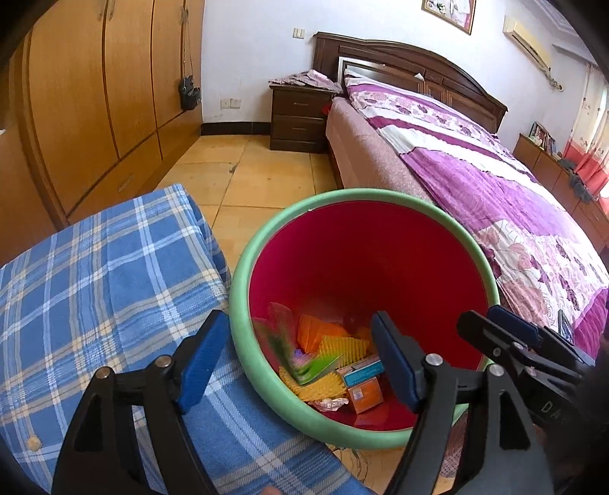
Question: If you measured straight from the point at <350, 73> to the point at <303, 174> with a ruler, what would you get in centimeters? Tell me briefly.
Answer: I get 91 cm.

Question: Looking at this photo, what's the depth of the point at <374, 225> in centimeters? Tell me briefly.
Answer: Its depth is about 26 cm.

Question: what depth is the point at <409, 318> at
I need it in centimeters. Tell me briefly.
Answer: Approximately 30 cm.

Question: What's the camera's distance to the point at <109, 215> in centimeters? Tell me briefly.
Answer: Close to 23 cm.

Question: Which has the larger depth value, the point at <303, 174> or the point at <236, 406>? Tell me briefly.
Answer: The point at <303, 174> lies farther out.

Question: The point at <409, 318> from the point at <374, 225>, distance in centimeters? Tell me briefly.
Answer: The distance is about 15 cm.

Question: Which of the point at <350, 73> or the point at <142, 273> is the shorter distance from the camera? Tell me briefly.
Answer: the point at <142, 273>

